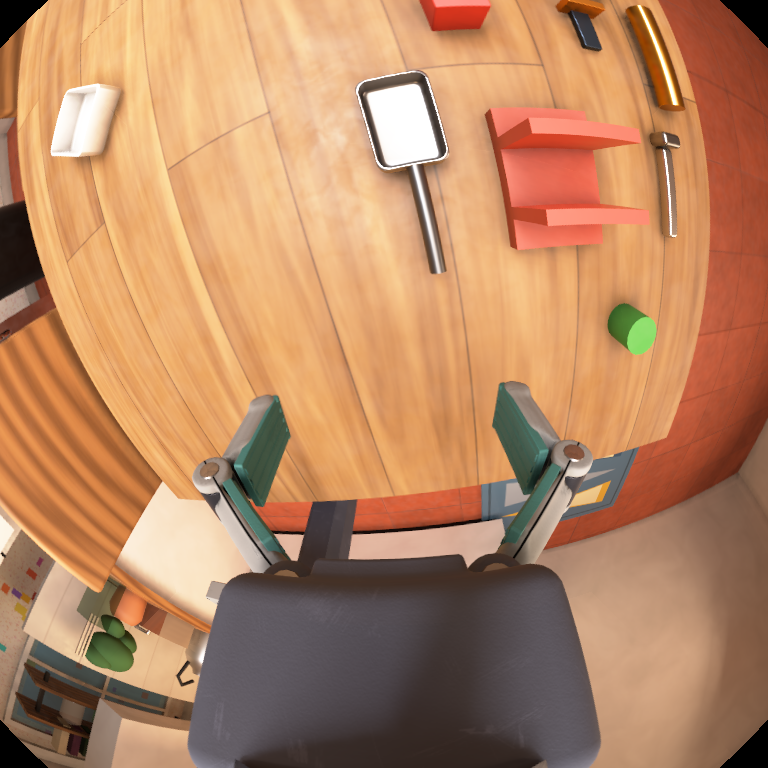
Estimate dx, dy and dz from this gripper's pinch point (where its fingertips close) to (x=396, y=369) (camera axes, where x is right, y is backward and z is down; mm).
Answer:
(12, -223, -29)

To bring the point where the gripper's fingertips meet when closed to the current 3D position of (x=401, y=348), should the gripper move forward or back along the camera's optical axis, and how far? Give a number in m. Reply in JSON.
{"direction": "forward", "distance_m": 0.208}

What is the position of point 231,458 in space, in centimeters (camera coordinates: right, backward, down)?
(-5.4, -9.8, 2.7)

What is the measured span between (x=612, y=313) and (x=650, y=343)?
0.198 ft

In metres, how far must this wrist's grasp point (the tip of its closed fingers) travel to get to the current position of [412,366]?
0.224

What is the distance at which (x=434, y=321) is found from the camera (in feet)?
1.060

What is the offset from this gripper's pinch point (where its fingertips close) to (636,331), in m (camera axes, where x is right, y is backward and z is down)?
(0.279, -0.122, -0.070)

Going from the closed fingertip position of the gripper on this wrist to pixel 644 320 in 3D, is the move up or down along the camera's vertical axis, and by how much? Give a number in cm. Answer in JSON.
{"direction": "up", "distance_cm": 8.2}

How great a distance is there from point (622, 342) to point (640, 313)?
0.042 metres

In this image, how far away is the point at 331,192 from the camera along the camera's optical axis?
0.836 feet

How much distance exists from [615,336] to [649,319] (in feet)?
0.168

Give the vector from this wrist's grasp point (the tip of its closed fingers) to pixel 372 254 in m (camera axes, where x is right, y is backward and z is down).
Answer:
(-0.014, -0.152, -0.141)

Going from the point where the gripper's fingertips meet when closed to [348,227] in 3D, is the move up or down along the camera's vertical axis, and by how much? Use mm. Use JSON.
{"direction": "up", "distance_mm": 165}

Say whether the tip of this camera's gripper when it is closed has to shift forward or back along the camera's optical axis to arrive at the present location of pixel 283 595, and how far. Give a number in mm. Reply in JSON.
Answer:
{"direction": "back", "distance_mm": 91}

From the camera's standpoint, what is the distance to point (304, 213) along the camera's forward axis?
0.876 feet

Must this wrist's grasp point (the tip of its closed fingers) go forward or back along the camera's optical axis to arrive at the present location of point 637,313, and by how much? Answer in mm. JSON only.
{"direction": "forward", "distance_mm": 122}

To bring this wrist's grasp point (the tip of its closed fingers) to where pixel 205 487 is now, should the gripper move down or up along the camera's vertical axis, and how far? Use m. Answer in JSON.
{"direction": "down", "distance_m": 0.022}

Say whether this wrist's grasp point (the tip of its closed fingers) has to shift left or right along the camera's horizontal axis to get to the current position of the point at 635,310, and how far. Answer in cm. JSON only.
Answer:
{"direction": "right", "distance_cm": 28.8}

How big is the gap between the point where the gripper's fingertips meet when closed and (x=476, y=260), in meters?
0.220

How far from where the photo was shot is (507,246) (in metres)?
0.272
